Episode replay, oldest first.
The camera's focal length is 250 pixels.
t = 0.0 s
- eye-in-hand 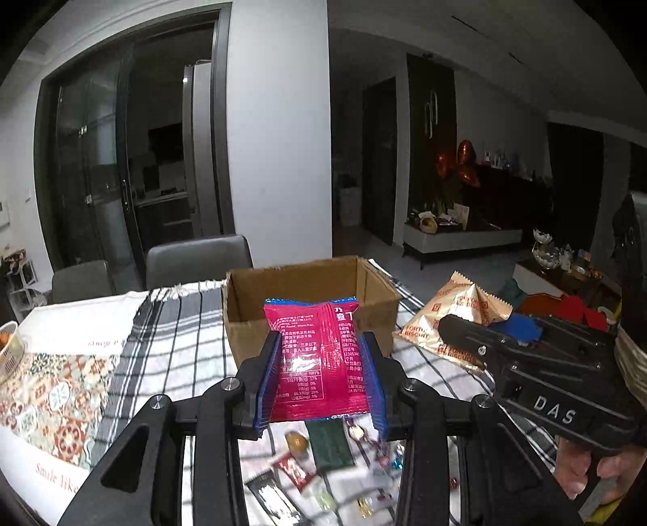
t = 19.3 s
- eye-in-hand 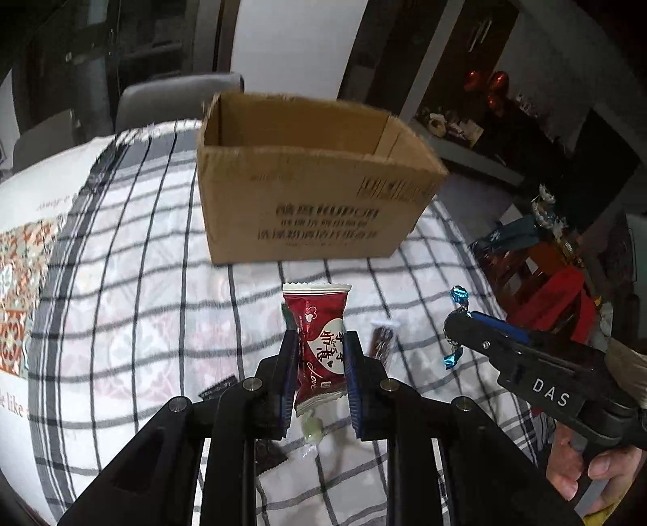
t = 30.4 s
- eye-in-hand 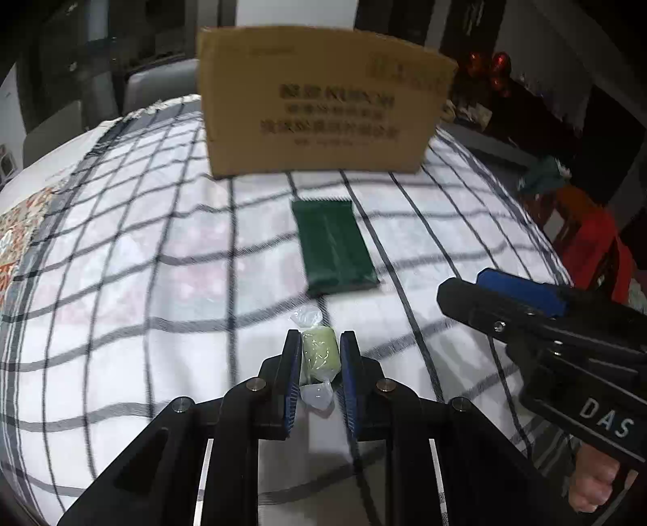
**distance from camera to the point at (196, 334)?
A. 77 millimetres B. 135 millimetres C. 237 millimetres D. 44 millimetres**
B

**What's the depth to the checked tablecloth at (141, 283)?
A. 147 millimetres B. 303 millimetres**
A

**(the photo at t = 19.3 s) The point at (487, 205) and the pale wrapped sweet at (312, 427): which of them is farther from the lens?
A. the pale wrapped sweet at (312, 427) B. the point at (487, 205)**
B

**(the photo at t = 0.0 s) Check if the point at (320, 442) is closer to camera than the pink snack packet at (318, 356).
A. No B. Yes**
A

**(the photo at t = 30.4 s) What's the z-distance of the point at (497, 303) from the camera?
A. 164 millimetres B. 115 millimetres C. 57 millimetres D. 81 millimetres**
D

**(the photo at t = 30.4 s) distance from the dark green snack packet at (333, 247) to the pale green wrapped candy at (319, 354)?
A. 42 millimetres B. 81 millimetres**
B

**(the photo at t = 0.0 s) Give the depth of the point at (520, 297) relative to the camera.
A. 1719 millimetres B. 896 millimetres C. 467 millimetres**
C

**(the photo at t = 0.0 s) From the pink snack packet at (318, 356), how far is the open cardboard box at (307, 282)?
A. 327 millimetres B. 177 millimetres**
A

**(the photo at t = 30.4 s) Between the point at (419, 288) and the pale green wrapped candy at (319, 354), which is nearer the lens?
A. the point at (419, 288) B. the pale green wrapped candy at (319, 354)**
B

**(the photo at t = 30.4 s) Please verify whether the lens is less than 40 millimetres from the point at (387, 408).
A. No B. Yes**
A

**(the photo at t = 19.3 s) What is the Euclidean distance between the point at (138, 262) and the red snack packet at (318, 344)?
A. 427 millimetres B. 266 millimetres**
B

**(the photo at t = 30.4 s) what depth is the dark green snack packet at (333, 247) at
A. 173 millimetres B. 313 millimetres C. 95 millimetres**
A

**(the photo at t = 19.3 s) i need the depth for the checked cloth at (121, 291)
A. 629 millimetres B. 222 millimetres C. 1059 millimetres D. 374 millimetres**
B

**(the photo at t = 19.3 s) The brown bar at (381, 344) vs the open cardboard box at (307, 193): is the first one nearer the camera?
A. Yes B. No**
B

